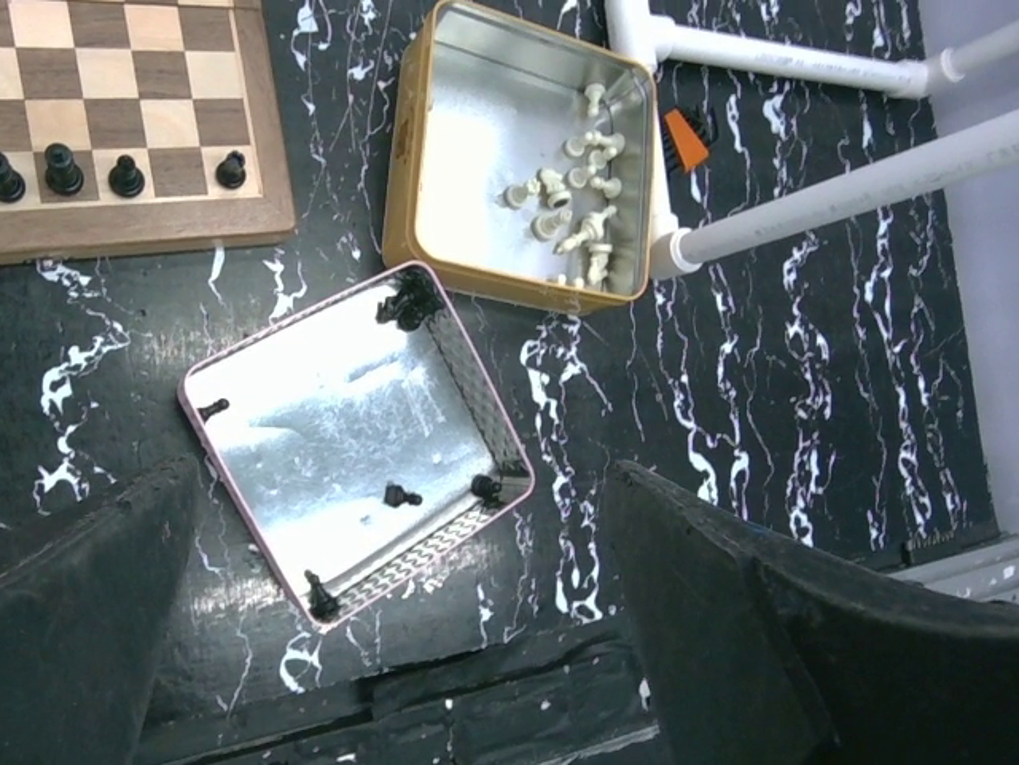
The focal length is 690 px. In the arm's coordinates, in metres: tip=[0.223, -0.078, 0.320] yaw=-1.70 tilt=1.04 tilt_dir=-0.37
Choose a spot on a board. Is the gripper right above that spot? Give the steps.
Board: pixel (115, 78)
Where the gripper would land: (228, 467)
Gap right in the picture: about -0.071 m
Gap up in the picture: about 0.226 m
Picture right, in the arm's axes = (cos(yaw), sin(yaw)) = (cos(-1.70), sin(-1.70)) = (-0.129, -0.992)
Picture up, in the arm's axes = (-sin(yaw), cos(yaw)) = (0.992, -0.129)
Move = gap right * picture right + gap up * picture up = -0.071 * (-0.129, -0.992) + 0.226 * (0.992, -0.129) = (0.233, 0.041) m
New position = tip + move = (0.223, -0.078) + (0.233, 0.041) = (0.456, -0.037) m
Length of the move = sqrt(0.233^2 + 0.041^2) = 0.237 m
Lined up (within 0.02 m)? 0.237 >= 0.02, so no
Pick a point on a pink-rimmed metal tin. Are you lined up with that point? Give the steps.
Pink-rimmed metal tin: pixel (344, 407)
Where the gripper would land: (228, 467)
Gap right in the picture: about 0.080 m
Gap up in the picture: about 0.040 m
Picture right, in the arm's axes = (cos(yaw), sin(yaw)) = (cos(-1.70), sin(-1.70)) = (-0.129, -0.992)
Picture up, in the arm's axes = (-sin(yaw), cos(yaw)) = (0.992, -0.129)
Move = gap right * picture right + gap up * picture up = 0.080 * (-0.129, -0.992) + 0.040 * (0.992, -0.129) = (0.029, -0.085) m
New position = tip + move = (0.223, -0.078) + (0.029, -0.085) = (0.252, -0.163) m
Length of the move = sqrt(0.029^2 + (-0.085)^2) = 0.090 m
Lined up (within 0.02 m)? 0.090 >= 0.02, so no
